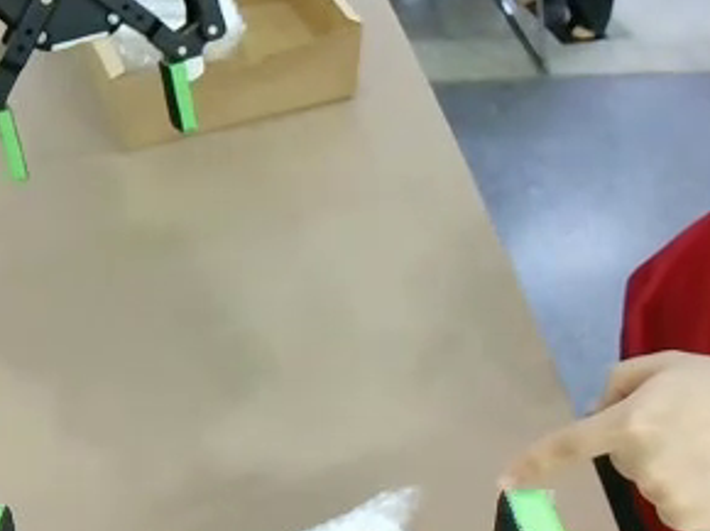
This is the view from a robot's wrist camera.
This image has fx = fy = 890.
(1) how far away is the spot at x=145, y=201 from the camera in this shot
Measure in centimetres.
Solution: Close to 75.3 cm.
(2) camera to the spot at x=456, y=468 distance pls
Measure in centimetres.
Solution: That's 62.0 cm.
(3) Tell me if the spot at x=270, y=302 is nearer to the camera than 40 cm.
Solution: No.
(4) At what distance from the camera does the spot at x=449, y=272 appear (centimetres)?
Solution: Its depth is about 73.9 cm.
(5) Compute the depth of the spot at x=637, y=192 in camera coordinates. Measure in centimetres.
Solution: 222.1 cm or so.
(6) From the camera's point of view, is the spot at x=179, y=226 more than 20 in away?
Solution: Yes.
